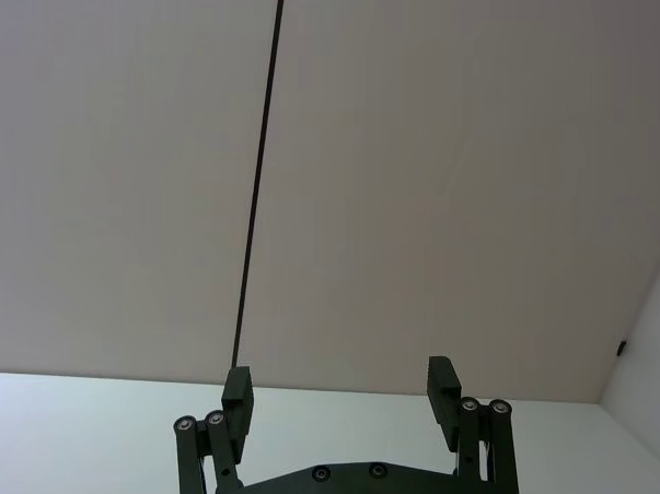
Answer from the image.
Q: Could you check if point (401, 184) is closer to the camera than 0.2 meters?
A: No.
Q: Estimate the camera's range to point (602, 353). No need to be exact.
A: 0.45 meters.
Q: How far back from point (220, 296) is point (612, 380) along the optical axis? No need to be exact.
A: 0.09 meters.
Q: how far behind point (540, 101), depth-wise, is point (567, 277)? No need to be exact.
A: 0.06 meters.
